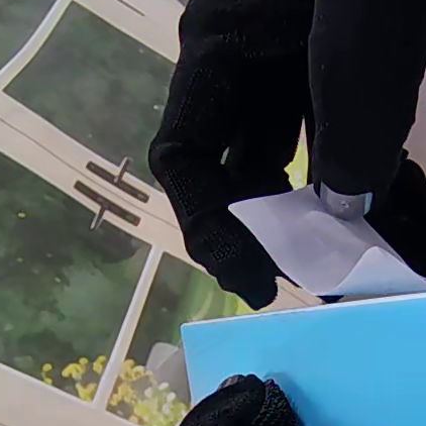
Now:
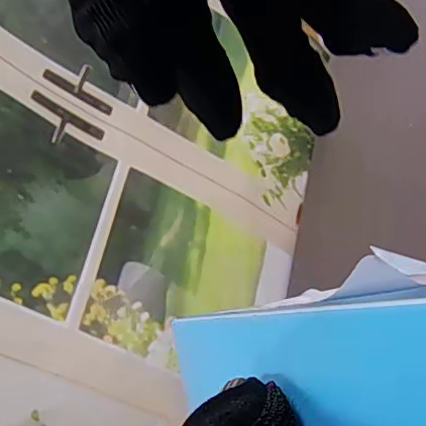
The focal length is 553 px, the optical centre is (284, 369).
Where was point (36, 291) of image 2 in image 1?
[66, 371]
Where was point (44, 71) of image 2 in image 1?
[88, 162]
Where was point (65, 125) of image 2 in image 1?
[103, 212]
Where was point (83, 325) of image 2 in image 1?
[110, 405]
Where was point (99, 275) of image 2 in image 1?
[128, 355]
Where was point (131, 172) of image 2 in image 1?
[164, 256]
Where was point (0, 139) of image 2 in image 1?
[41, 225]
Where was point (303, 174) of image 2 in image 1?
hidden
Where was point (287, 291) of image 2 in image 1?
hidden
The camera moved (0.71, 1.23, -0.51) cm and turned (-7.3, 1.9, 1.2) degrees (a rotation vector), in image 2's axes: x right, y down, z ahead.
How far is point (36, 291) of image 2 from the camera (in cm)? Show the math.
Same point in image 1: (66, 371)
Lens distortion: small
With the camera's turn undone = (66, 371) rotated by (7.3, -1.9, -1.2) degrees = (42, 305)
Shift in y = 305 − 291 = 14 px
Pixels from centre = 305 − 369 = -64 px
Depth = (focal length × move down − pixels from centre × move ahead) / shift = (553 × 1.23 − (-64) × (-0.51)) / 14 = (680.19 − 32.64) / 14 = 647.55 / 14 = 46.3 cm
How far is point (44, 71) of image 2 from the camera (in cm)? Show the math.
Same point in image 1: (88, 162)
Lens distortion: small
With the camera's turn undone = (88, 162) rotated by (7.3, -1.9, -1.2) degrees = (49, 79)
Shift in y = 79 − 71 = 8 px, too small to triangulate
Depth ≈ 53.3 cm
